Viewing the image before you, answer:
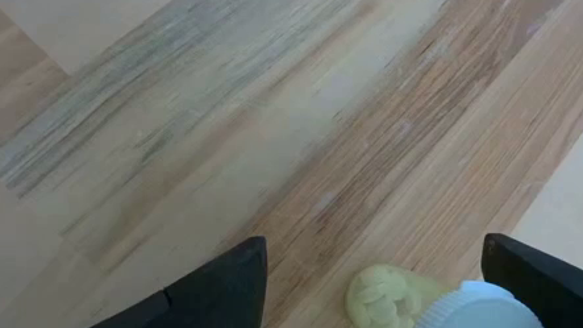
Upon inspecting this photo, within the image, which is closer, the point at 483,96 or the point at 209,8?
the point at 209,8

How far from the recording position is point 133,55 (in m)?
0.120

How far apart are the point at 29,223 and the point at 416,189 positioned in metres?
0.109

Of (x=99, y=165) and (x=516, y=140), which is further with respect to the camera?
(x=516, y=140)

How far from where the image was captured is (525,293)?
0.080 metres

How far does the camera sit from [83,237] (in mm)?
113

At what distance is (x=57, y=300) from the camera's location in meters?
0.110

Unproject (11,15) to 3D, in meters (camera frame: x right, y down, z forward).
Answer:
(-0.069, -0.037, 0.114)

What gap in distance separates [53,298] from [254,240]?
0.052 meters

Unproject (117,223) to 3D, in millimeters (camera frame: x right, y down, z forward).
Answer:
(-45, 16, 115)

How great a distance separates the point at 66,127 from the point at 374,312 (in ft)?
0.324

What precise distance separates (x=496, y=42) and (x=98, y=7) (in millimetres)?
132

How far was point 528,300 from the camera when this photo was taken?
0.260 feet

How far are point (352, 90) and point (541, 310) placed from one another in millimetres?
84

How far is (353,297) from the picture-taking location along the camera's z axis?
0.128 m

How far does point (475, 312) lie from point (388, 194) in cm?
7.4

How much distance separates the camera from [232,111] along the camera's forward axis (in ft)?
0.413

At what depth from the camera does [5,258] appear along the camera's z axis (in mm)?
108

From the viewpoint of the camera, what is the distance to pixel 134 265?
0.377ft

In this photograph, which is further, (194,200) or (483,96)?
(483,96)

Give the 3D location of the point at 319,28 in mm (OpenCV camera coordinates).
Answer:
(9, -43, 135)
